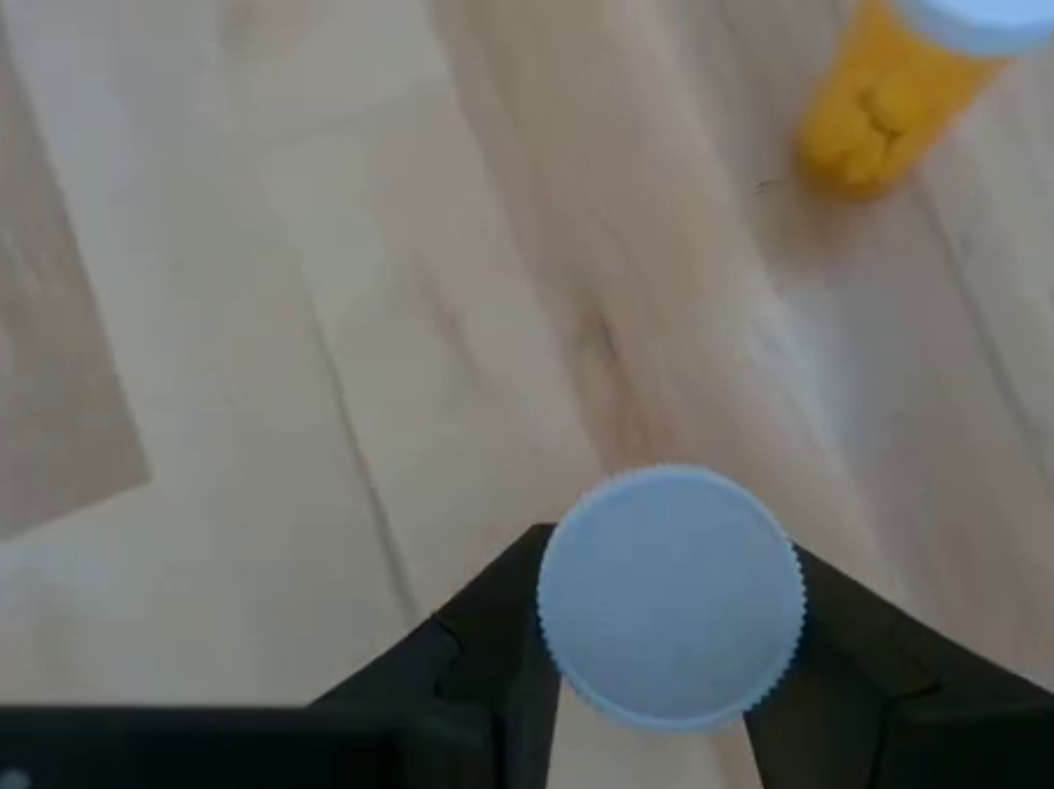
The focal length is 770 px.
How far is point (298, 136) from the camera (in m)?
0.159
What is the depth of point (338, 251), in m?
0.157
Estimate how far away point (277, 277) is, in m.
0.157
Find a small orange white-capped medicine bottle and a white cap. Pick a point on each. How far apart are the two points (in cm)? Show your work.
Small orange white-capped medicine bottle: at (928, 47), depth ≈ 9.6 cm
White cap: at (668, 584), depth ≈ 7.7 cm
Gap in the image plane ≈ 7.3 cm
Depth gap = 9.6 - 7.7 = 1.9 cm
Distance = √(gap in the image plane² + depth gap²) = √(7.3² + 1.9²) = 7.5 cm
